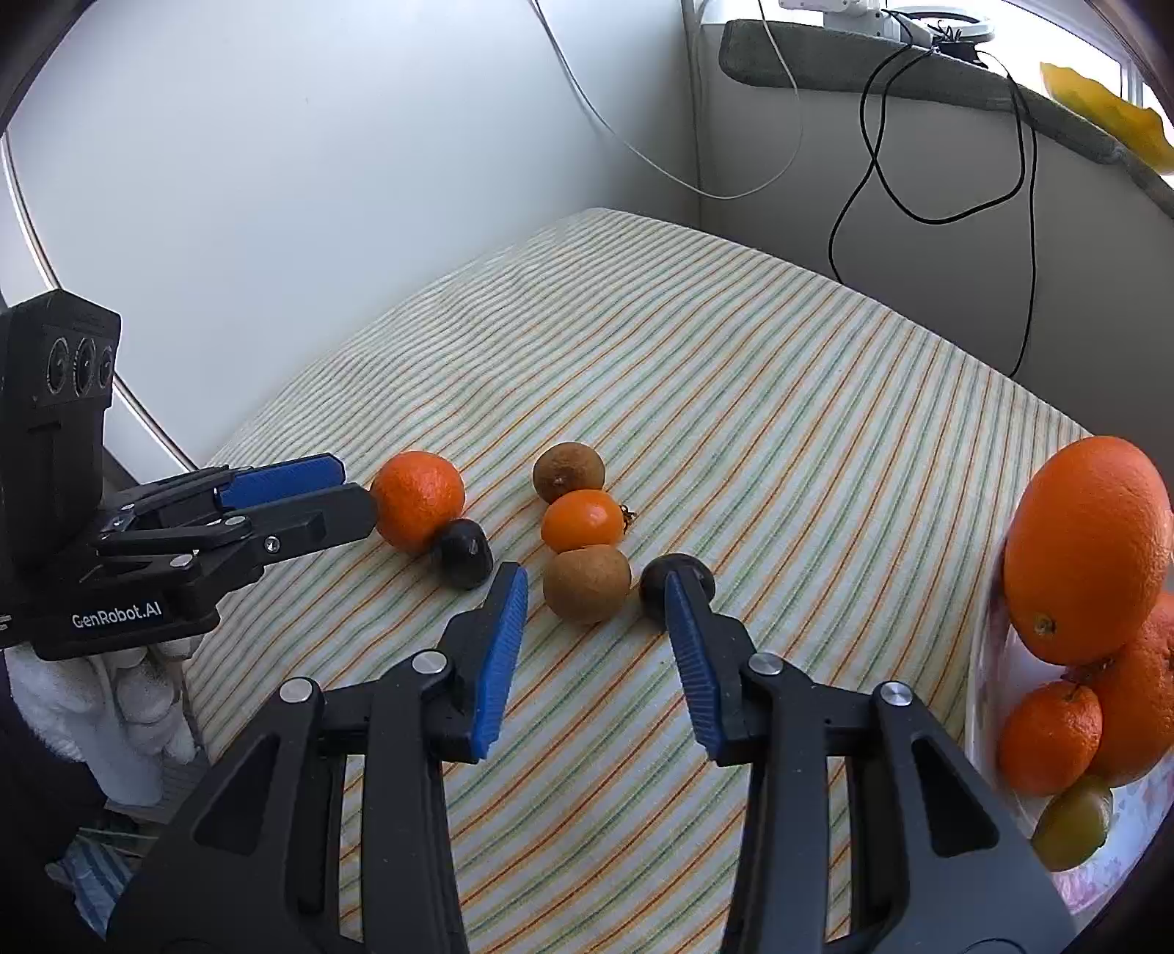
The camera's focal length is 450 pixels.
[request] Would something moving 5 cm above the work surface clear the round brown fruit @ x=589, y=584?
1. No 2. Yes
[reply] 2.
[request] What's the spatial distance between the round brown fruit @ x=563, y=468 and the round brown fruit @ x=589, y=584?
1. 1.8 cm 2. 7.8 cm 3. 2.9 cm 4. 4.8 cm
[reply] 4.
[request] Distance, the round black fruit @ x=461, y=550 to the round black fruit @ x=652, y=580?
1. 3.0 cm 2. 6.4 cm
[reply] 2.
